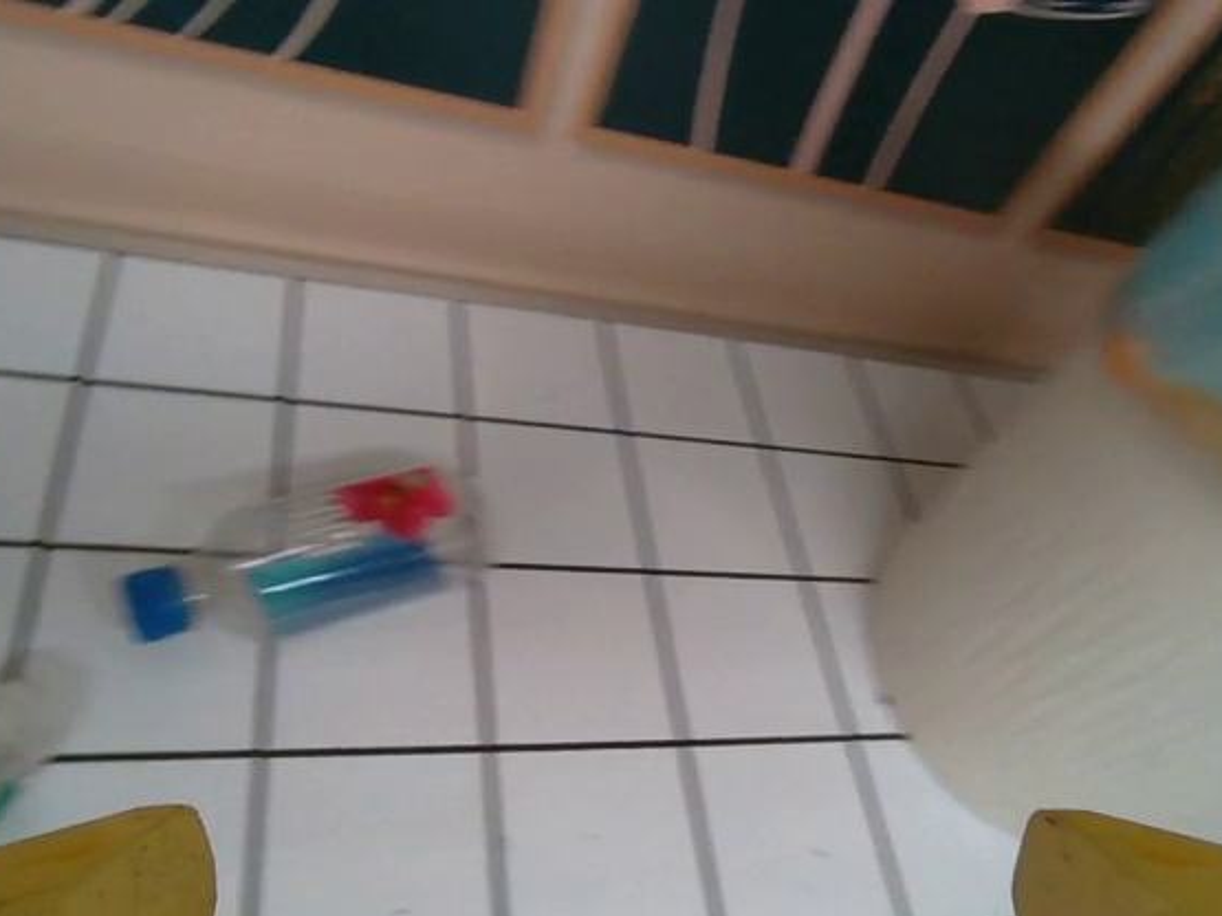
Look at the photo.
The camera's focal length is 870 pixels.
[request] Would shoving the bottle at pixel (309, 569) leftward bring it closer to the middle of the picture?
A: yes
B: no
[reply] B
[request] Facing the lens head-on, would the bottle at pixel (309, 569) be off to your right or left?
A: left
B: right
[reply] B
